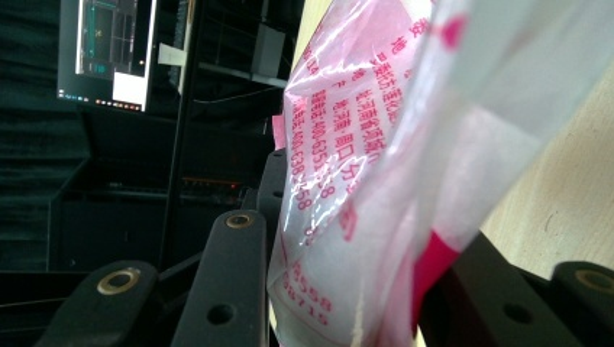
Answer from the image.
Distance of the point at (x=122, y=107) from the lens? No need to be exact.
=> As far as I can tell, the point at (x=122, y=107) is 6 feet from the camera.
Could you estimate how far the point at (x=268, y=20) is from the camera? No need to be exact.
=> In camera coordinates, the point at (x=268, y=20) has a depth of 6 feet.
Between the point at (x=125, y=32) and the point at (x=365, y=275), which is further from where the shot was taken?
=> Ranking the point at (x=365, y=275) and the point at (x=125, y=32) by depth, the farther comes out as the point at (x=125, y=32).
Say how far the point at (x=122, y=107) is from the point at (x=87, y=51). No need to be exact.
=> Between the point at (x=122, y=107) and the point at (x=87, y=51), the distance is 1 foot.
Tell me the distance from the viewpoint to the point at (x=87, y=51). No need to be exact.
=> As far as I can tell, the point at (x=87, y=51) is 6 feet from the camera.
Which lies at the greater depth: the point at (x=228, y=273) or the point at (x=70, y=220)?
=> Depth comparison of the point at (x=228, y=273) and the point at (x=70, y=220): the farther is the point at (x=70, y=220).
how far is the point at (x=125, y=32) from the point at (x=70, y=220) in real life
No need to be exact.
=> The Euclidean distance from the point at (x=70, y=220) to the point at (x=125, y=32) measures 4 feet.
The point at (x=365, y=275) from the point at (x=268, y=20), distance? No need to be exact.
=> Measured in 3D, the distance from the point at (x=365, y=275) to the point at (x=268, y=20) is 6 feet.
